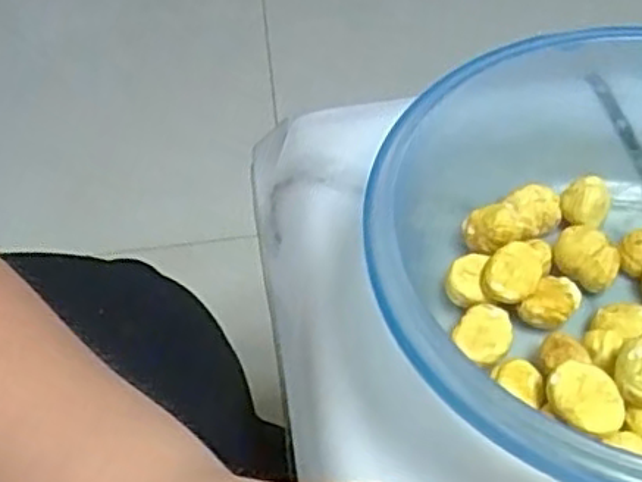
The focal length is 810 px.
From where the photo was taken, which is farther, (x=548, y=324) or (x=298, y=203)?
(x=298, y=203)

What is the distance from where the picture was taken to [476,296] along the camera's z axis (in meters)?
0.343

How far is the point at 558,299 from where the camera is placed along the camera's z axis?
0.338 metres

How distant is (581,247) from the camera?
350mm

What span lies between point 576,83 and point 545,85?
1.8cm

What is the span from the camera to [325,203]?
0.413m

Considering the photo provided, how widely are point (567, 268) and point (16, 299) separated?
0.742 ft

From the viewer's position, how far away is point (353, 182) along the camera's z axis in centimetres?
41.4

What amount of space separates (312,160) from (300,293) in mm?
77

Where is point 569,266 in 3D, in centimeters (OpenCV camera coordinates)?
(11.0, 1.1, 35.6)

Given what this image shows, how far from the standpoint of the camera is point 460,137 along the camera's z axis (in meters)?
0.422

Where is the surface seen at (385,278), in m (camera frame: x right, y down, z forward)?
(0.023, 0.013, 0.285)

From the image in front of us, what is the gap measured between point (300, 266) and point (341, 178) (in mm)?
52

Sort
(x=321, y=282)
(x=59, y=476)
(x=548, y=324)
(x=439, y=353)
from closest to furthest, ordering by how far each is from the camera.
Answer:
(x=59, y=476) < (x=439, y=353) < (x=548, y=324) < (x=321, y=282)

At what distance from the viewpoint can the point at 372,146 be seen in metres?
0.425

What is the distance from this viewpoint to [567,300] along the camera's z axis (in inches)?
13.26

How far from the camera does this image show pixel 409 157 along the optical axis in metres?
0.331

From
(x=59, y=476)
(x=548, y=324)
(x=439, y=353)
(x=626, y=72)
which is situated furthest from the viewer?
(x=626, y=72)

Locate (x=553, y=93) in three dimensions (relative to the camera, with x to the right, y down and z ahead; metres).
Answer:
(0.132, -0.084, 0.458)

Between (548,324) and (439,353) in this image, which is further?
(548,324)

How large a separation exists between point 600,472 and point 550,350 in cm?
9.4

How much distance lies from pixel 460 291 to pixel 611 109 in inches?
6.47

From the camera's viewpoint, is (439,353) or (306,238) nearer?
(439,353)
